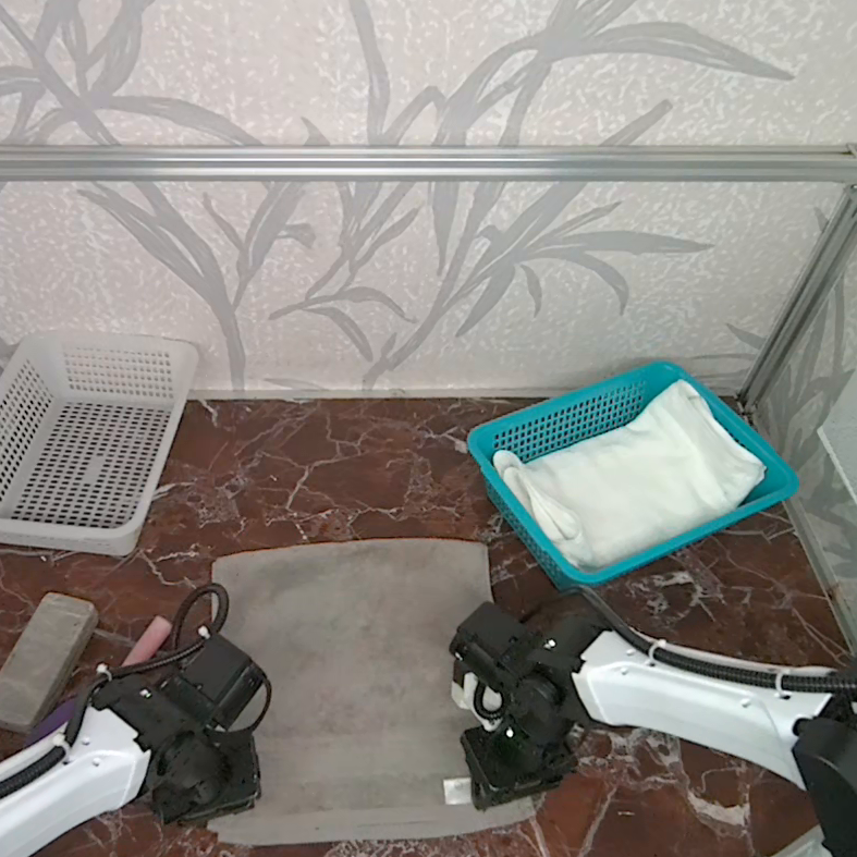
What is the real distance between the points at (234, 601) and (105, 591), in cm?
17.2
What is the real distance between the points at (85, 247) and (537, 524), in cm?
70.0
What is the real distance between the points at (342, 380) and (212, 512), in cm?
31.4
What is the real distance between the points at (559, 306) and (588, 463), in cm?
23.8
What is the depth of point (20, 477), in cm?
114.0
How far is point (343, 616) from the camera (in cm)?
99.1
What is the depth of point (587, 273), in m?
1.13
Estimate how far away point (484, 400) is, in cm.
125.4
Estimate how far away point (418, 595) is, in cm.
101.1
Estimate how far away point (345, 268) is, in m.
1.12
